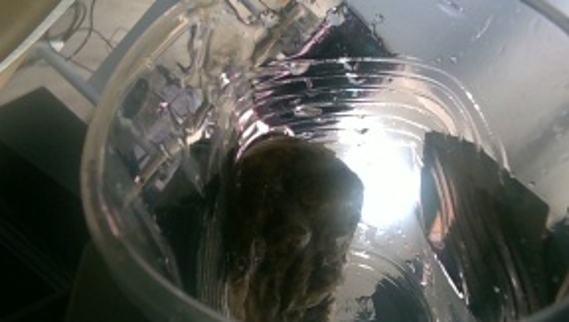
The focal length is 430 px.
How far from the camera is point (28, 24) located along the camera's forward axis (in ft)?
0.376

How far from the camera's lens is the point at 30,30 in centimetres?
11.2

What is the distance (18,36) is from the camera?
0.376 ft

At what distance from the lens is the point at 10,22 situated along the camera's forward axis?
119mm

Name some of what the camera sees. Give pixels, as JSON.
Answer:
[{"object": "clear plastic cup", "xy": [370, 161]}]
